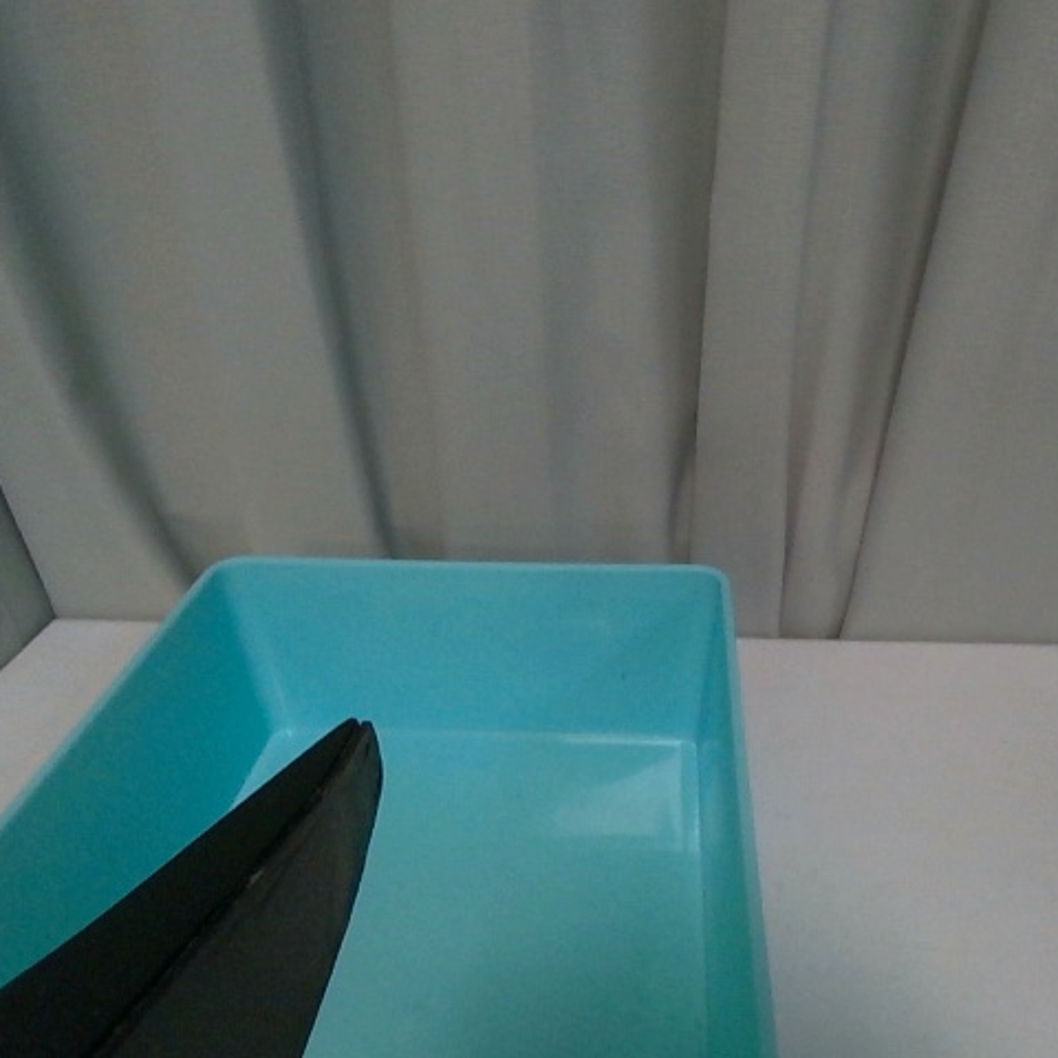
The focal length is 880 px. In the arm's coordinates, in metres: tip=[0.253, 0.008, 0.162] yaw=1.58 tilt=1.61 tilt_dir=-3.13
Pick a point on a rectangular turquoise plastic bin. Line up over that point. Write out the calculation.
Rectangular turquoise plastic bin: pixel (560, 893)
Spot straight below the gripper: below the picture
Error right in the picture ≈ -0.038 m
Error up in the picture ≈ 0.185 m
Picture right, in the arm's axes = (cos(yaw), sin(yaw)) = (cos(1.58), sin(1.58)) = (-0.009, 1.000)
Picture up, in the arm's axes = (-sin(yaw), cos(yaw)) = (-1.000, -0.009)
Move = error right × picture right + error up × picture up = -0.038 × (-0.009, 1.000) + 0.185 × (-1.000, -0.009) = (-0.185, -0.040) m
Goal = tip + move = (0.253, 0.008) + (-0.185, -0.040) = (0.068, -0.032) m
Length of the move = √((-0.185)² + (-0.040)²) = 0.189 m
Lined up already (within 0.02 m)? 0.189 ≥ 0.02, so no
